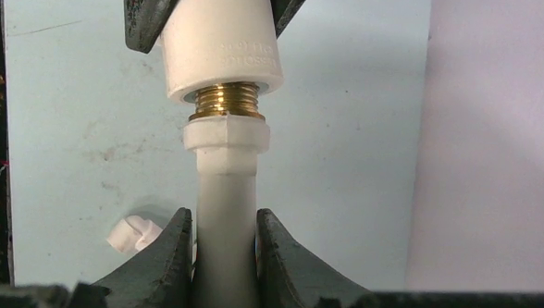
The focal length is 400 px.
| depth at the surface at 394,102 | 29.6 inches |
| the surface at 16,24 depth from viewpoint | 14.9 inches |
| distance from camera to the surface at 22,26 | 15.0 inches |
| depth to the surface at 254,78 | 4.7 inches |
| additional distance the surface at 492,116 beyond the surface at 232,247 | 23.7 inches |
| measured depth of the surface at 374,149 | 28.9 inches |
